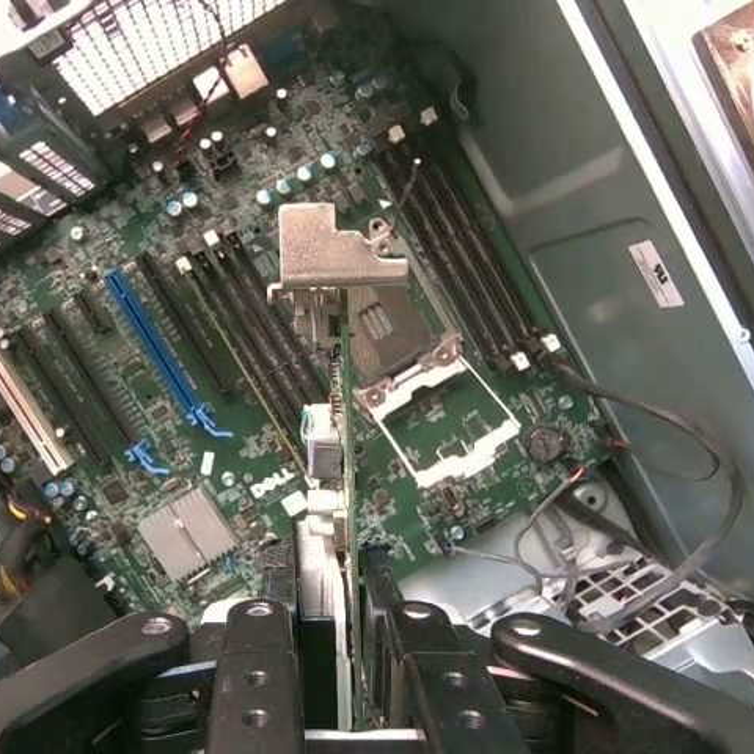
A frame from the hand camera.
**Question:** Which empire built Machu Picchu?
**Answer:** The Inca Empire

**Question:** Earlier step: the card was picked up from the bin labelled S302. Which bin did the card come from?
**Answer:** The card came from bin S302.

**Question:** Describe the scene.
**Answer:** A black gripper holds an upright green circuit card with a metal bracket inside an open computer case. Behind it is a green Dell motherboard with memory slots, expansion slots, a silver heatsink and an open processor socket frame. Grey cables run along the right side near the metal case wall.

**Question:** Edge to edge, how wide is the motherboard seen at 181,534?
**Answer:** About 30.8cm.

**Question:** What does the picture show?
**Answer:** A gripper is holding a circuit card over a green motherboard in an open computer case.

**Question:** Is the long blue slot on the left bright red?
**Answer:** No, that long slot is blue.

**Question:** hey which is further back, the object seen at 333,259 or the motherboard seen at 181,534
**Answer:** The motherboard.

